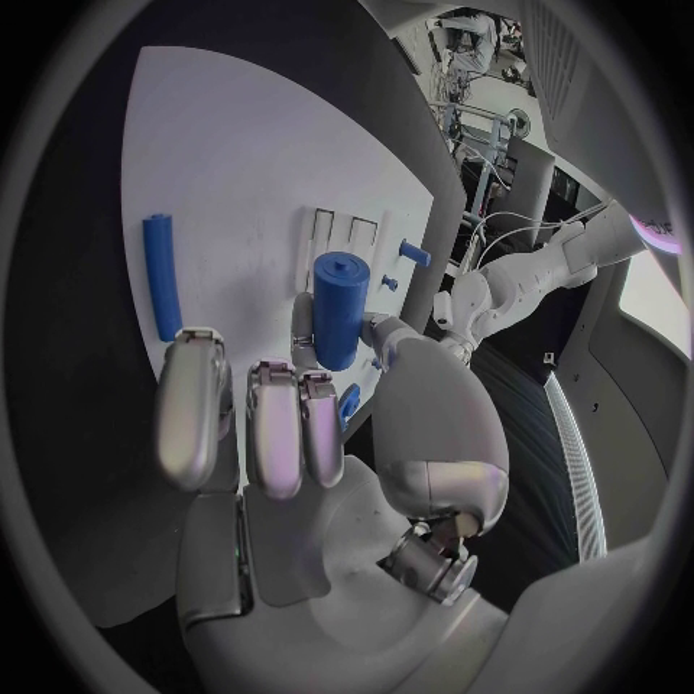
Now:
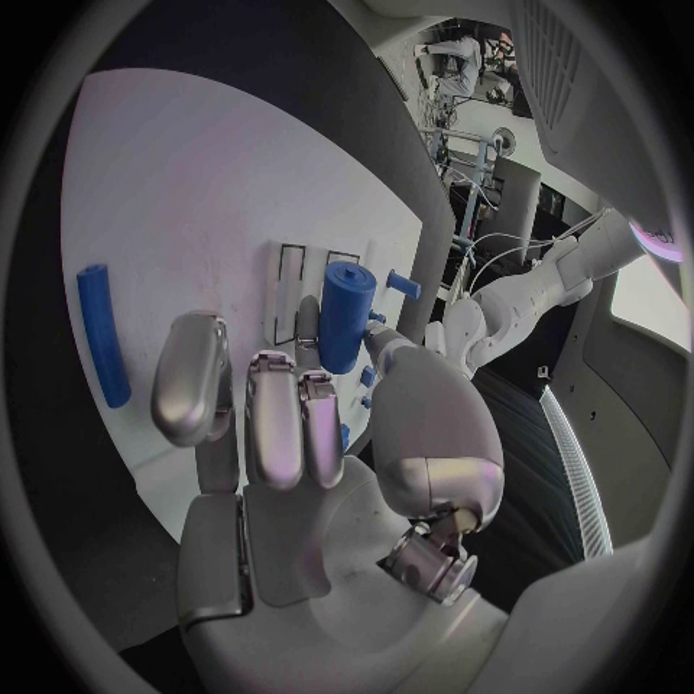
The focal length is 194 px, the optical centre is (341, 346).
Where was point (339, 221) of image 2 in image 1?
[360, 193]
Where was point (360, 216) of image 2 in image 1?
[378, 188]
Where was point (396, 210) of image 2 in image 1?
[410, 184]
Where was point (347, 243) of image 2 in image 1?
[368, 212]
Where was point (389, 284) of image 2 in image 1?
[401, 252]
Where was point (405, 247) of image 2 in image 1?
[417, 220]
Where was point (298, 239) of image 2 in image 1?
[327, 206]
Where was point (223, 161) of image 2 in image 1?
[268, 136]
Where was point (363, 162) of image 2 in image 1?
[382, 140]
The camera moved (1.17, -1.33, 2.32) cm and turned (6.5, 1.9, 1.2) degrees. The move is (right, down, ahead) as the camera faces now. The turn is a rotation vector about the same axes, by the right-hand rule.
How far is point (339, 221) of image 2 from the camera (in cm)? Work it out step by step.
Match in image 1: (360, 193)
Lens distortion: too large to triangulate
Depth by eye ≈ 15.0 cm
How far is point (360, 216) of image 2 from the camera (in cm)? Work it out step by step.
Match in image 1: (378, 188)
Lens distortion: too large to triangulate
Depth by eye ≈ 16.9 cm
